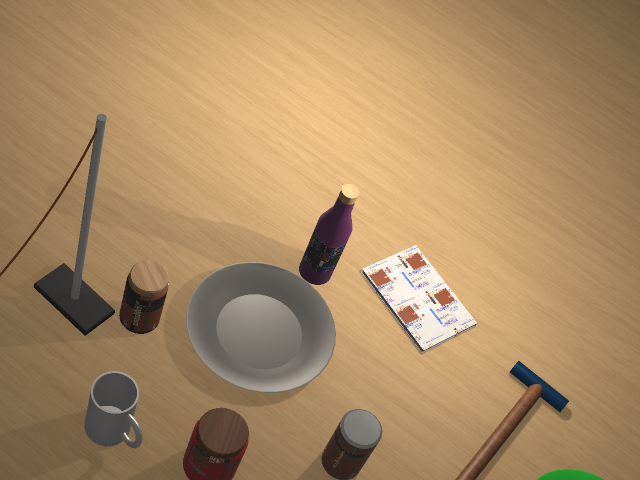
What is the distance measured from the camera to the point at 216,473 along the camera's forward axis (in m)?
1.66

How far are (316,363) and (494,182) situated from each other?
0.61 metres

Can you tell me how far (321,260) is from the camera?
192.9 centimetres

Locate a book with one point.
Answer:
(418, 298)

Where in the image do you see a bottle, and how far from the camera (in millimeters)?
(329, 238), 1880 millimeters

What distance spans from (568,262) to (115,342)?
0.89m

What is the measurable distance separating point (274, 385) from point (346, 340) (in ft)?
0.57

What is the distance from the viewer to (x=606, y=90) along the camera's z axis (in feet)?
8.21

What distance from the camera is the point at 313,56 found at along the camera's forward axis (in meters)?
2.33

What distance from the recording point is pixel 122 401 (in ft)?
5.66

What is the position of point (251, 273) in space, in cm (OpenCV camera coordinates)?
(-11.8, 5.8, 194.5)

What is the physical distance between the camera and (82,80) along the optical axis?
2130 mm

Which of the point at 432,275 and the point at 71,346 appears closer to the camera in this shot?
the point at 71,346

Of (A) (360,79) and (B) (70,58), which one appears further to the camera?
(A) (360,79)

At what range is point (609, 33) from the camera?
103.48 inches

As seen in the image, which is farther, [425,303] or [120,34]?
[120,34]

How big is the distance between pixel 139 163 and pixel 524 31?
1.00 metres

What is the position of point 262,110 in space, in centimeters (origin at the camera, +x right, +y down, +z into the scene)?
(-11.2, -25.3, 220.2)

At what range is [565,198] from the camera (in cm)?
227.1
